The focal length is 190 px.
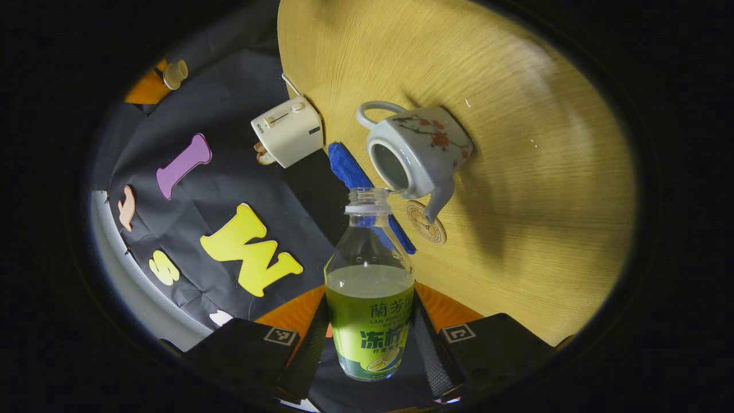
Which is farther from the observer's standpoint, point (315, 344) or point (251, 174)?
point (251, 174)

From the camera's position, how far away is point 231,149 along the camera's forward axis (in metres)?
0.46

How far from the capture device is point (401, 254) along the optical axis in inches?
3.86

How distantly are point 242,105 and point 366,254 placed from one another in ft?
2.17

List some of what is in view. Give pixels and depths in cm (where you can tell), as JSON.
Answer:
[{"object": "round coaster", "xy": [426, 228]}, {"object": "towel", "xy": [344, 166], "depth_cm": 41.6}, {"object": "green-labelled water bottle", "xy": [370, 297]}, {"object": "white flowered teapot", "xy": [421, 149]}]

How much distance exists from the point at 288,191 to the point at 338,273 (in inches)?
19.78

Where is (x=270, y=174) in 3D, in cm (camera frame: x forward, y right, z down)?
(50.9, -30.0, -12.7)

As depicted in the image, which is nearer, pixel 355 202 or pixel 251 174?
pixel 355 202

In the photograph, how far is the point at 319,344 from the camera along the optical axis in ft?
0.23

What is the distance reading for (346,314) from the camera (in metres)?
0.08

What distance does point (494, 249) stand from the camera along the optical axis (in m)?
0.16

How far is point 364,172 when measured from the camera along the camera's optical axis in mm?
382

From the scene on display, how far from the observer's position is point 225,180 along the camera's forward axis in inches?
18.33

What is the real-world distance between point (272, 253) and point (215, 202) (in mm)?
286

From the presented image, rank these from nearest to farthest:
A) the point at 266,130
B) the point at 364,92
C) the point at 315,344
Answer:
the point at 315,344 → the point at 364,92 → the point at 266,130

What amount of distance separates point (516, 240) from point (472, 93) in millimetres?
138

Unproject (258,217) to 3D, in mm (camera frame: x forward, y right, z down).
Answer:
(517, -345, 25)

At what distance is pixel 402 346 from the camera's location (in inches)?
3.53
